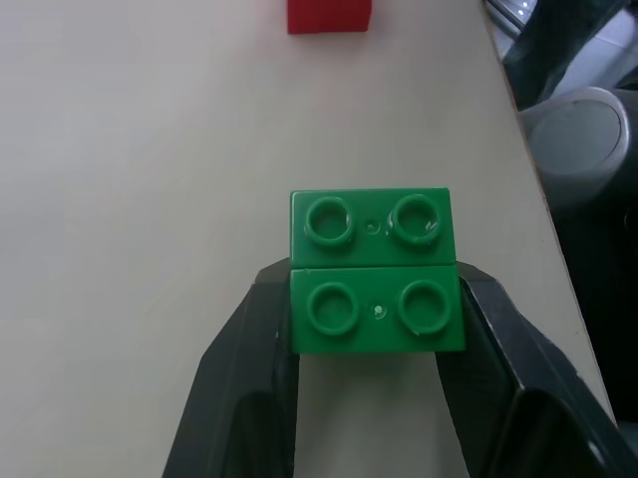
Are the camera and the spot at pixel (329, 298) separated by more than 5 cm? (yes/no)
Yes.
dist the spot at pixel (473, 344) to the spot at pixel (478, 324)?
0.4 cm.
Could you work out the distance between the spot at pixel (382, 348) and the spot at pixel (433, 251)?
2.2 cm.
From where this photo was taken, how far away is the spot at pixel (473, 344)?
7.4 cm.
